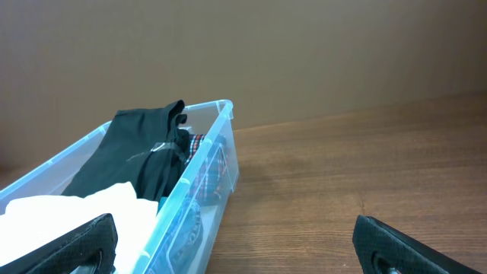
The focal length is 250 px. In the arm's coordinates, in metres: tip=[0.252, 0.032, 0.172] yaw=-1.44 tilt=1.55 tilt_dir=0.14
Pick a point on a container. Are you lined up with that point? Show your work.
Container: pixel (46, 181)
Where the gripper would land if lowered straight down: below the picture
Gap right in the picture: about -0.313 m
Gap up in the picture: about 0.223 m
Picture right, in the arm's axes = (cos(yaw), sin(yaw)) = (cos(-1.44), sin(-1.44)) = (0.130, -0.991)
Picture up, in the arm's axes = (-sin(yaw), cos(yaw)) = (0.991, 0.130)
Move = gap right * picture right + gap up * picture up = -0.313 * (0.130, -0.991) + 0.223 * (0.991, 0.130) = (0.180, 0.339) m
Goal = tip + move = (0.252, 0.032) + (0.180, 0.339) = (0.432, 0.371) m
Length of the move = sqrt(0.180^2 + 0.339^2) = 0.384 m
Lined up (within 0.02 m)? 0.384 >= 0.02, so no
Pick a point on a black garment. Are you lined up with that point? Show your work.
Black garment: pixel (139, 156)
Where the gripper would land if lowered straight down: below the picture
Gap right in the picture: about -0.152 m
Gap up in the picture: about 0.209 m
Picture right, in the arm's axes = (cos(yaw), sin(yaw)) = (cos(-1.44), sin(-1.44)) = (0.130, -0.991)
Picture up, in the arm's axes = (-sin(yaw), cos(yaw)) = (0.991, 0.130)
Move = gap right * picture right + gap up * picture up = -0.152 * (0.130, -0.991) + 0.209 * (0.991, 0.130) = (0.187, 0.178) m
Goal = tip + move = (0.252, 0.032) + (0.187, 0.178) = (0.439, 0.210) m
Length of the move = sqrt(0.187^2 + 0.178^2) = 0.258 m
Lined up (within 0.02 m)? 0.258 >= 0.02, so no
